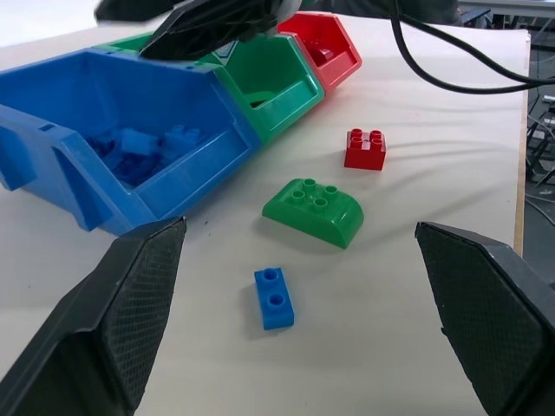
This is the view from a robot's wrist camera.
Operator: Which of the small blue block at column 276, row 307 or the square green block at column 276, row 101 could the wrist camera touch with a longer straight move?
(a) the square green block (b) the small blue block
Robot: (a) the square green block
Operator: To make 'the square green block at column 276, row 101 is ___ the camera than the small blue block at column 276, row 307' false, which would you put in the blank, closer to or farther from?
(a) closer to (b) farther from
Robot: (a) closer to
